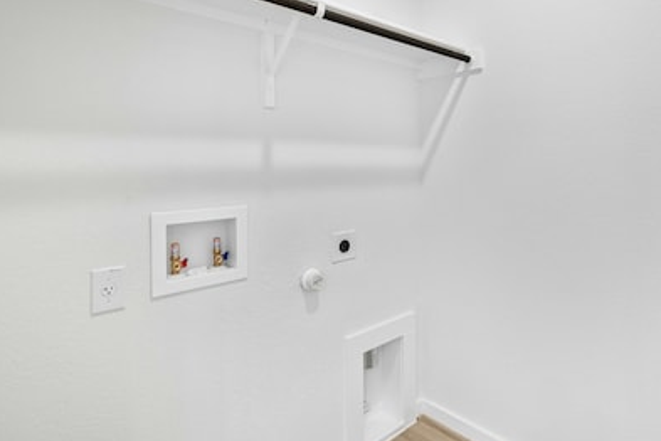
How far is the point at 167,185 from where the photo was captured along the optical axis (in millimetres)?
1233

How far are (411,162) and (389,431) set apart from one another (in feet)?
3.91

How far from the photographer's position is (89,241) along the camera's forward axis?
1156 millimetres

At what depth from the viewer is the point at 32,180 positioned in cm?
108

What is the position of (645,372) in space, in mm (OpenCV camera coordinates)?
(1018, 491, 1185)

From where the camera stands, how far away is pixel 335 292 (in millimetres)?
1631

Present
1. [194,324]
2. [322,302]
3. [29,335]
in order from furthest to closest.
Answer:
[322,302] → [194,324] → [29,335]

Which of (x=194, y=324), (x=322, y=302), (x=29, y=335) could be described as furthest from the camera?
(x=322, y=302)

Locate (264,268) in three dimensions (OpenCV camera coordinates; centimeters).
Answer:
(-20, 15, 144)

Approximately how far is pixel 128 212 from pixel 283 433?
926mm

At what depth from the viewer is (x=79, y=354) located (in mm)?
1189

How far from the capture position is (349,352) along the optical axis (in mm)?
1691

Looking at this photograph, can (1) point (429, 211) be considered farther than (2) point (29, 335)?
Yes

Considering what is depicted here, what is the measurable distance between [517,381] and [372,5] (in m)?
1.66

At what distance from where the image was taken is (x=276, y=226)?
1.45 meters

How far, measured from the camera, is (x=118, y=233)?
1185 millimetres

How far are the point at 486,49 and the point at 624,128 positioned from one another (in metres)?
0.63

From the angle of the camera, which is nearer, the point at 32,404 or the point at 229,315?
the point at 32,404

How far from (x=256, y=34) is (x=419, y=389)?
1709 millimetres

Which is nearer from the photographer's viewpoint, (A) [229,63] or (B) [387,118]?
(A) [229,63]

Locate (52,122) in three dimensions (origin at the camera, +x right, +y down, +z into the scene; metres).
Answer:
(-0.64, -0.25, 1.08)

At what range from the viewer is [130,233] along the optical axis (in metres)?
1.20

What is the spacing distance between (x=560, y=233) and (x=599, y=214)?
15 cm
